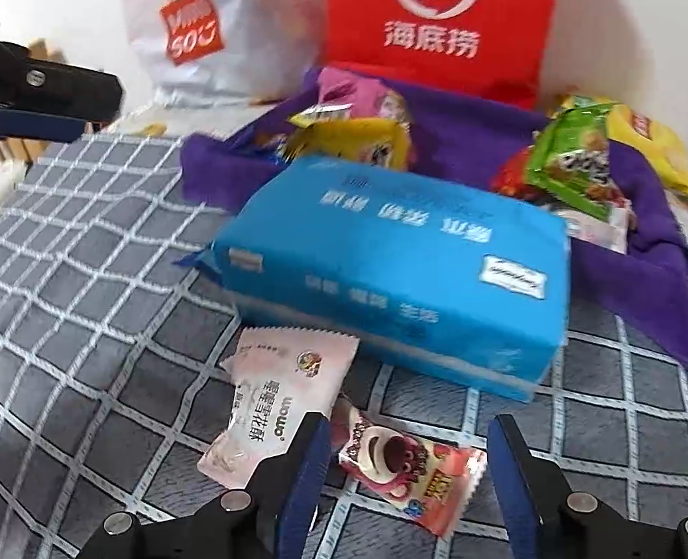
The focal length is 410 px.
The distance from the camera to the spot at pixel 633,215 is 23.5 cm.
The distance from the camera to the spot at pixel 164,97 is 47.6 cm.
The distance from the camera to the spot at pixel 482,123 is 36.0 cm.
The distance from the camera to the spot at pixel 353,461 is 14.5 cm.
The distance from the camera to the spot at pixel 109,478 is 14.9 cm.
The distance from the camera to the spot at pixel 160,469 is 15.4 cm.
